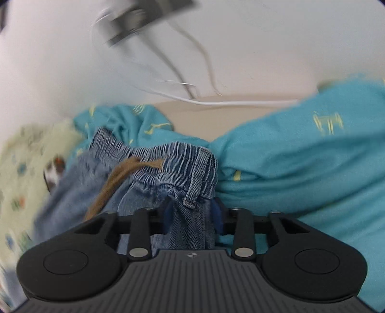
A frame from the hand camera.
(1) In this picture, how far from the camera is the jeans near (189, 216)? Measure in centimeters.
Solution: 13.6 centimeters
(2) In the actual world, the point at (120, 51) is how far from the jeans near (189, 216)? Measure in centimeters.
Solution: 40.9 centimeters
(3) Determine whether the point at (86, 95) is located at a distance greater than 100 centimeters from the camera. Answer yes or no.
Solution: No
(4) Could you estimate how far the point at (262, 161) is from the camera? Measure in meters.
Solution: 0.179 meters
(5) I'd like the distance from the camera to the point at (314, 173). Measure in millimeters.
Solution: 151 millimeters
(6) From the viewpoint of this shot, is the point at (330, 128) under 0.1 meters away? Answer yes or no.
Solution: No
